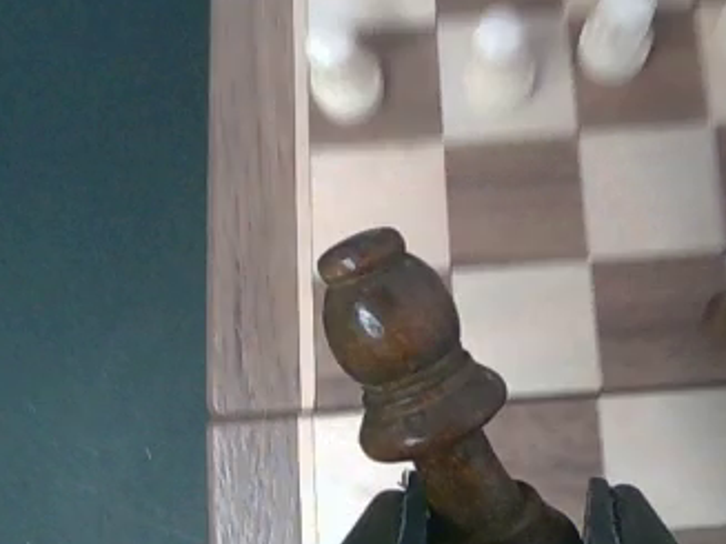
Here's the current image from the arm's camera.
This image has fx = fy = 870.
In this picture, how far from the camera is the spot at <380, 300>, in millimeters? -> approximately 82 mm
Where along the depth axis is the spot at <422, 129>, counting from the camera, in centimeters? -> approximately 19.9 cm
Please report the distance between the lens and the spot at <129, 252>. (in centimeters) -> approximately 23.0 cm
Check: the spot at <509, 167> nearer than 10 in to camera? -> yes
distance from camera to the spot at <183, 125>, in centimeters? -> approximately 23.2 cm
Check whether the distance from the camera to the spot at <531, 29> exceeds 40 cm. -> no
